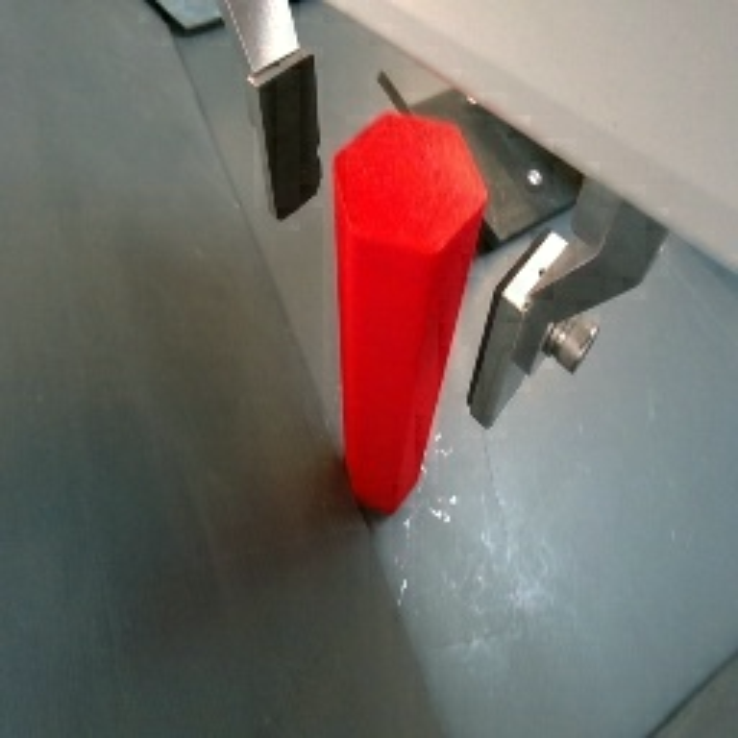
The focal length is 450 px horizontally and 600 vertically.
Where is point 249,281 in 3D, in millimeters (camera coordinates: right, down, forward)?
(-65, -38, 261)

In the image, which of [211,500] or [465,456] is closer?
[211,500]

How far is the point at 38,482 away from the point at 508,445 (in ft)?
0.698

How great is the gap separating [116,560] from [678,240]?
361mm

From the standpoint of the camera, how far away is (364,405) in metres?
0.163

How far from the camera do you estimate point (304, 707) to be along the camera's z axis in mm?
150

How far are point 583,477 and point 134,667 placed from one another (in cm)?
22.0

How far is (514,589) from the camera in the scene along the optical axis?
8.64 inches

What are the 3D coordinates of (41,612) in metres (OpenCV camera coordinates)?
(-0.082, 0.047, 0.115)

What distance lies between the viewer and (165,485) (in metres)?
0.157

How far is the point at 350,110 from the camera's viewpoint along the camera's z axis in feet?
1.180

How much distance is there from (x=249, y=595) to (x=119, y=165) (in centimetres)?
18.4

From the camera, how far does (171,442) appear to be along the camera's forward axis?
0.551ft

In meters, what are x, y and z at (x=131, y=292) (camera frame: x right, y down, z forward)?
(-0.100, -0.025, 0.195)

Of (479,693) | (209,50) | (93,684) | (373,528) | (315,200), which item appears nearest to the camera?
(93,684)

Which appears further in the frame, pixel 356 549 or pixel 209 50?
pixel 209 50

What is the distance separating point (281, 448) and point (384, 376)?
0.262ft

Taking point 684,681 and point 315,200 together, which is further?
point 315,200

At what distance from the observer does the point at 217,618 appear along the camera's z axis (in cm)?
14.5

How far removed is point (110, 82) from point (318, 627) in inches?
10.58

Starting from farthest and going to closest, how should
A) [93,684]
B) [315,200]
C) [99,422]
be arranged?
[315,200] → [99,422] → [93,684]

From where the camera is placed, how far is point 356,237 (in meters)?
0.109

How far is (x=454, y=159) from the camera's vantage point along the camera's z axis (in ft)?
0.384
